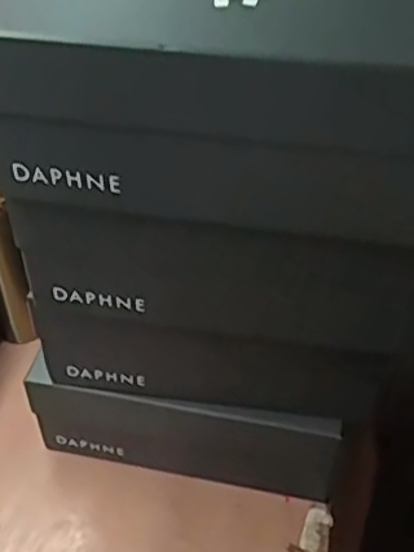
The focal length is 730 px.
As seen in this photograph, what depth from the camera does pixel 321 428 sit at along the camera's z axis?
25.24 inches

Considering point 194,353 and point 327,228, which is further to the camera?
point 194,353

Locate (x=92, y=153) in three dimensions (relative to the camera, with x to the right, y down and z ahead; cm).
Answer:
(-7.0, -7.5, 45.5)

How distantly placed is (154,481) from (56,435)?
11.1 cm

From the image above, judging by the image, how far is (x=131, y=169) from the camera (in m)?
0.456

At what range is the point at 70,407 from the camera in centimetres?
69.8

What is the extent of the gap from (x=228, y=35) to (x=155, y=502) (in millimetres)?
462

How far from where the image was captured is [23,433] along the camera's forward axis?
77.9 cm

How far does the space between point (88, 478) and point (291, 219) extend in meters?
0.409

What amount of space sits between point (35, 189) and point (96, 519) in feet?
1.214

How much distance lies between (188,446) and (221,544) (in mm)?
97

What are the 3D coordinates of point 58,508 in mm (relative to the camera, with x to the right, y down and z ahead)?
(-147, 231, 712)

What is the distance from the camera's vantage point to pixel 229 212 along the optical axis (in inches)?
18.23

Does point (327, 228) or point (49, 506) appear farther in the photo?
point (49, 506)

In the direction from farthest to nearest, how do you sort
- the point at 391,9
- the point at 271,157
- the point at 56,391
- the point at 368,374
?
the point at 56,391, the point at 368,374, the point at 391,9, the point at 271,157

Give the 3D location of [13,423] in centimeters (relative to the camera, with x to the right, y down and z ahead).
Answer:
(-21.2, 16.2, 79.0)

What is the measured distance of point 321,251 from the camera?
479 millimetres

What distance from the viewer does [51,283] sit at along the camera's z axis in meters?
0.560

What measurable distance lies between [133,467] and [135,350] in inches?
7.17

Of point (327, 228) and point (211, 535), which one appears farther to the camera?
point (211, 535)

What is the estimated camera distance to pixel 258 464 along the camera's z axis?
0.698 metres

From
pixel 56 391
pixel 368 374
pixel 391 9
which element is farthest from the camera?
pixel 56 391

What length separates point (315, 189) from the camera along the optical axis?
436 millimetres
